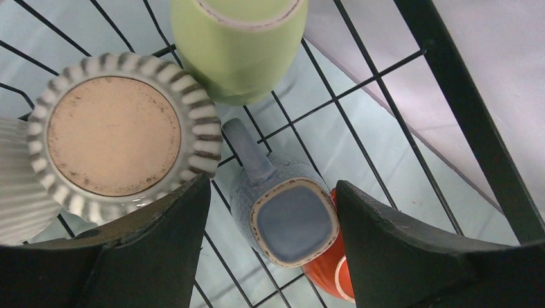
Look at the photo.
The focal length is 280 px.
Which half of the picture (right or left) would you mask so that the striped ribbed cup located at (29, 208) stays visible? right
Is the x-value of the orange cup located at (326, 269) larger than that of the striped ribbed cup located at (29, 208) in the image? yes
